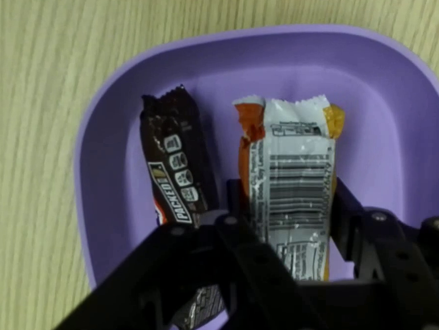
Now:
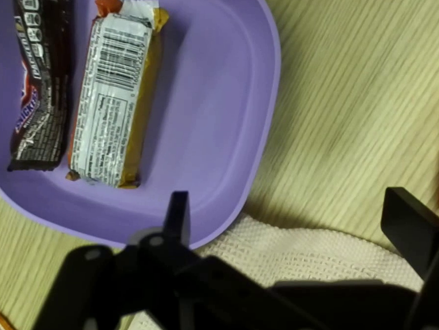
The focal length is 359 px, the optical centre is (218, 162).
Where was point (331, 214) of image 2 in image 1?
out of view
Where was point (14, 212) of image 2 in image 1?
out of view
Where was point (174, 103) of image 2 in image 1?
hidden
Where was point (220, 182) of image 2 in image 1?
hidden
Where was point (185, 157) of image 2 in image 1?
hidden
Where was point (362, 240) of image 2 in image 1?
out of view
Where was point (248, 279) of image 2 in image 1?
on the gripper
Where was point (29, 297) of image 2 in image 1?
out of view
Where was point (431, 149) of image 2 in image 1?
out of view
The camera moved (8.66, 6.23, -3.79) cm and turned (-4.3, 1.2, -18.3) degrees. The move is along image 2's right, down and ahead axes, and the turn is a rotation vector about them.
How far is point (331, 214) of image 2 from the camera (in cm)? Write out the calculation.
In image 1: out of view, so can't triangulate
Depth ≈ 24.8 cm
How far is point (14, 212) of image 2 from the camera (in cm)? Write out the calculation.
In image 1: out of view, so can't triangulate
Depth ≈ 27.4 cm
